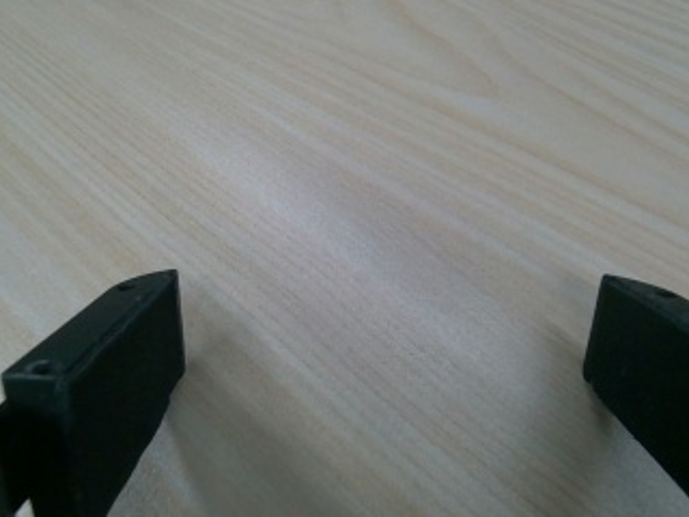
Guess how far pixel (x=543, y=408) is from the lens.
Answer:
98 millimetres.
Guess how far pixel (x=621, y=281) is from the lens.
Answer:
81 millimetres.
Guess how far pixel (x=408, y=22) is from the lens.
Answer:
154 millimetres.
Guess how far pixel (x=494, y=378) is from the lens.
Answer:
101 millimetres.
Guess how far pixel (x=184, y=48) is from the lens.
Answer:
148 millimetres.
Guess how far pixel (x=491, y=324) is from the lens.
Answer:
106 millimetres.
